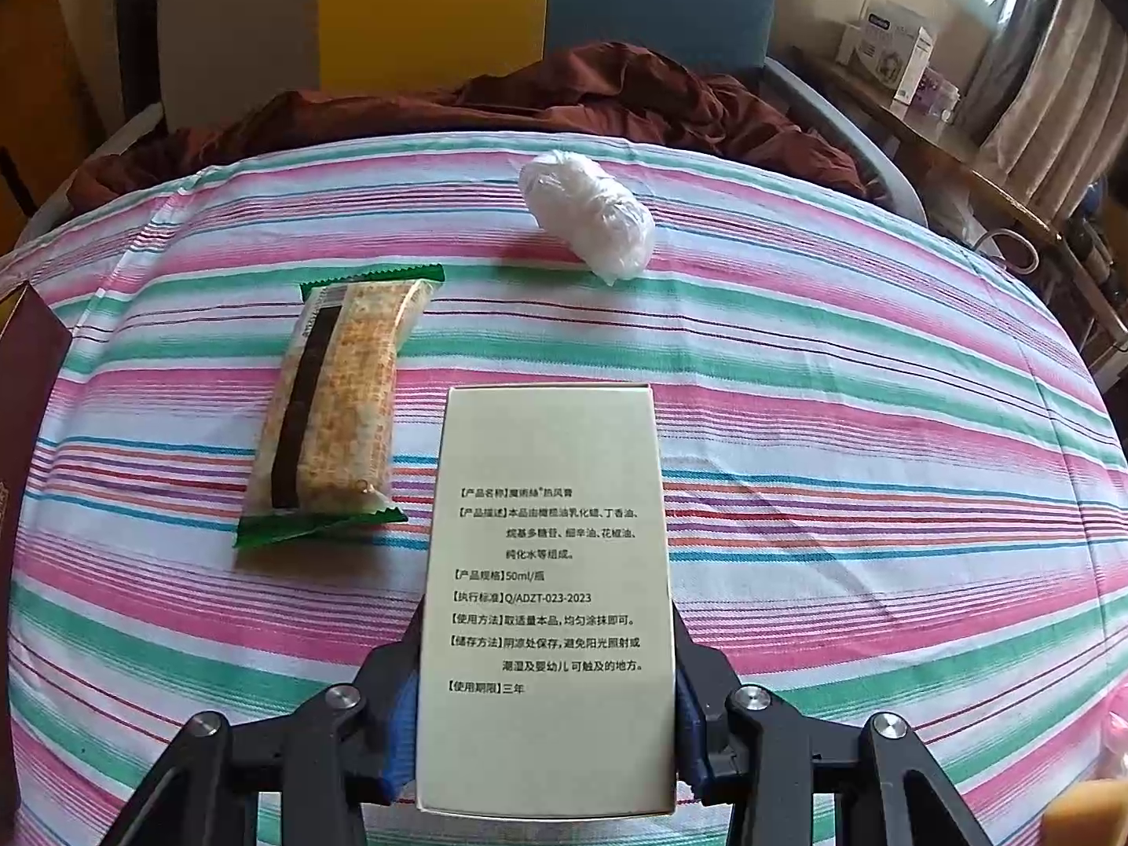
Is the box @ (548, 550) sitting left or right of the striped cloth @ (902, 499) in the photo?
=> left
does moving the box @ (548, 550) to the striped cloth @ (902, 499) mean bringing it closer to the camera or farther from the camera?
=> farther
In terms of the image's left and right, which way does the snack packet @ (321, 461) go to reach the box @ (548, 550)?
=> right
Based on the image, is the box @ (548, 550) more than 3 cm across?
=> Yes.
